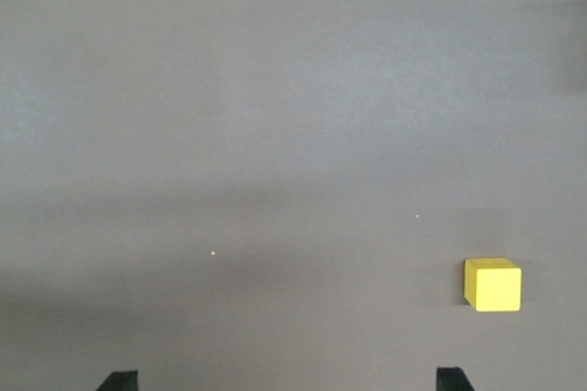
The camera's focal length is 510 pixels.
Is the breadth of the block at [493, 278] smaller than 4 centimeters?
no
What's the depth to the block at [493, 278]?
55.9 centimeters
